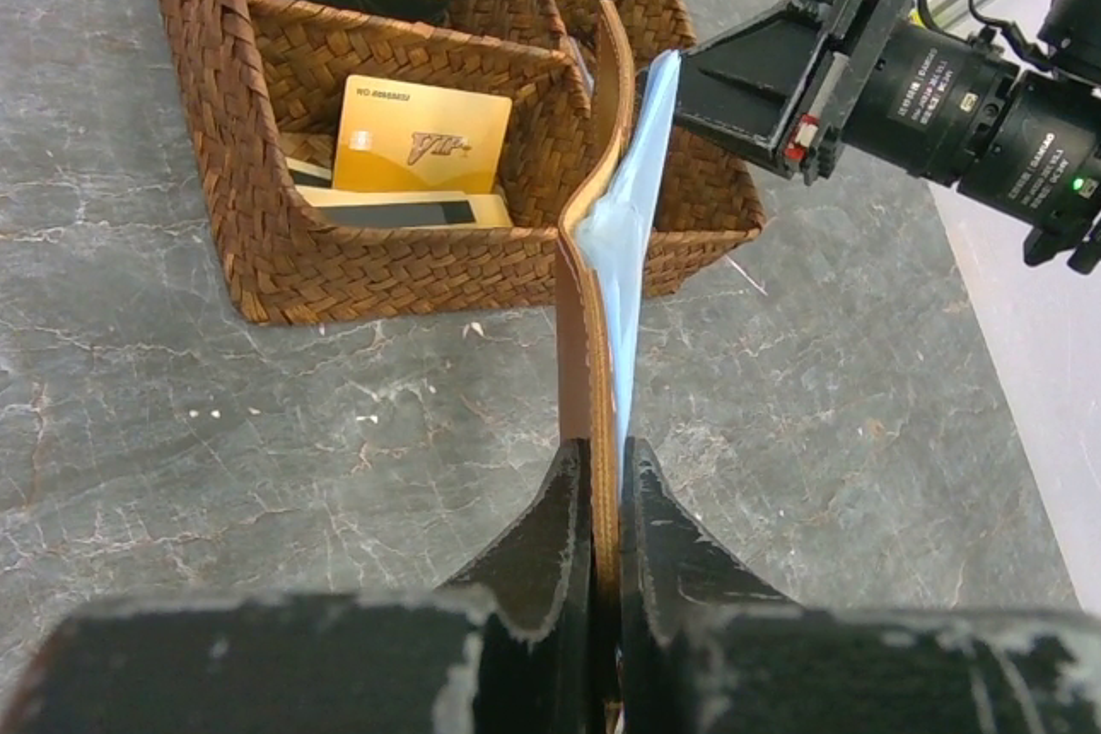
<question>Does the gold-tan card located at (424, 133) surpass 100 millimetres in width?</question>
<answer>no</answer>
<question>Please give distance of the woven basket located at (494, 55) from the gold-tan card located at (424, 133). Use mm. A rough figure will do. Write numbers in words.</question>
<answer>forty-eight millimetres</answer>
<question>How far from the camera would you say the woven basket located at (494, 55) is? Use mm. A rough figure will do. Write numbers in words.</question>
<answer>three hundred twenty-eight millimetres</answer>
